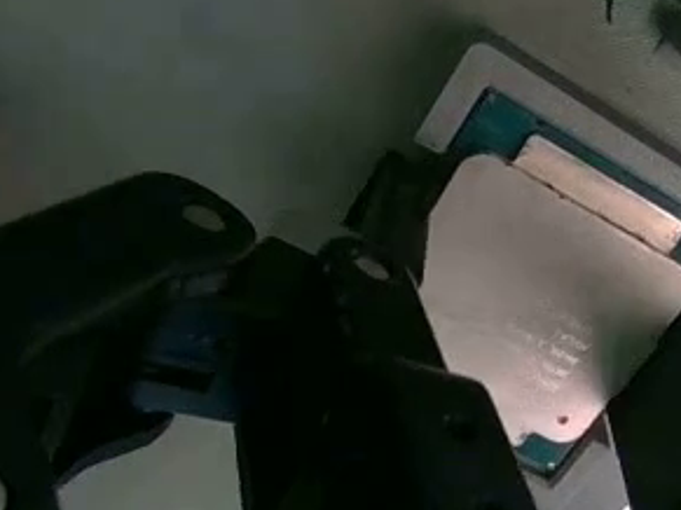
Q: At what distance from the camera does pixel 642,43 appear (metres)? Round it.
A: 0.14 metres
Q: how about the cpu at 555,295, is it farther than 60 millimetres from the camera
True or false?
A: true
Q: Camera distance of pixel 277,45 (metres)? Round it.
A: 0.15 metres
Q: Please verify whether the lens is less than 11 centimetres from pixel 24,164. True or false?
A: false
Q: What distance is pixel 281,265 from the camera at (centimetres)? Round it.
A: 12 centimetres
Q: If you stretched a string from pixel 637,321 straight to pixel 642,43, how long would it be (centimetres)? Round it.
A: 4 centimetres
